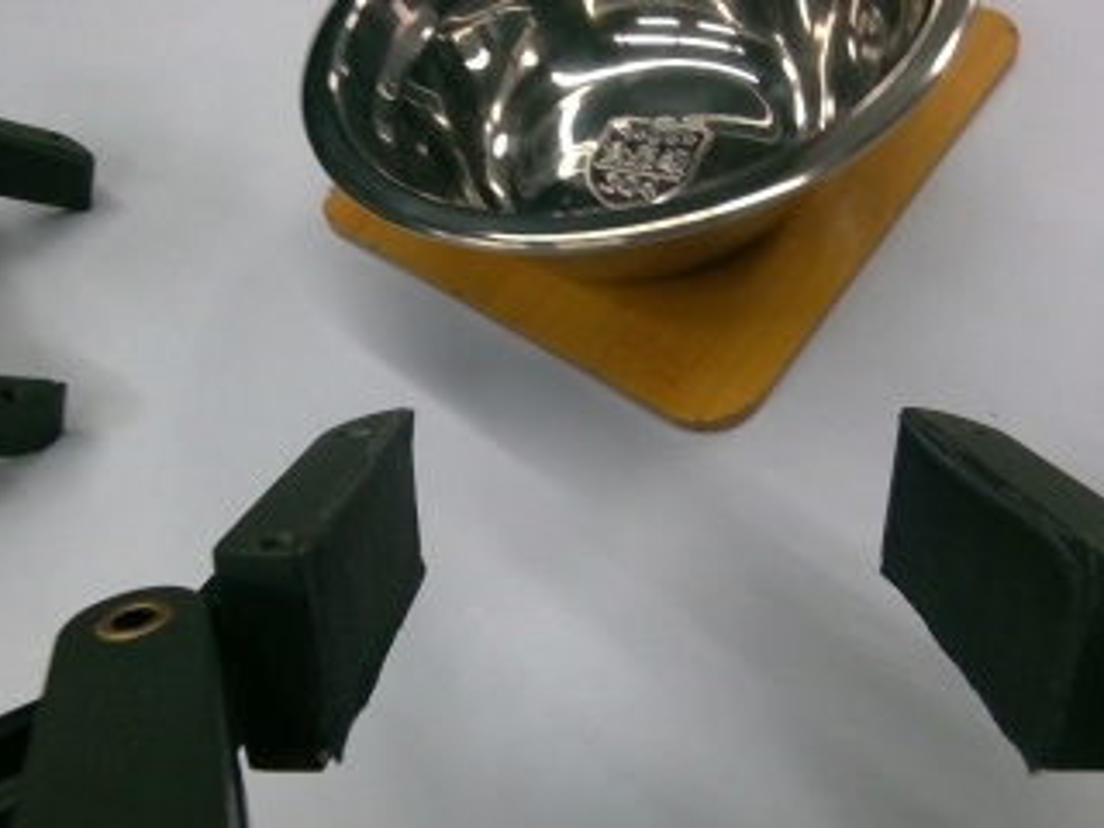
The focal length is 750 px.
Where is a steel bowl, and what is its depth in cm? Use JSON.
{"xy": [602, 132], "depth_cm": 19.9}
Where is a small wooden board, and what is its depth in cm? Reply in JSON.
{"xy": [691, 336], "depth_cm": 16.5}
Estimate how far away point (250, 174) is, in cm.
23.3
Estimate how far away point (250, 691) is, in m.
0.070
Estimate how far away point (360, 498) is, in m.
0.080
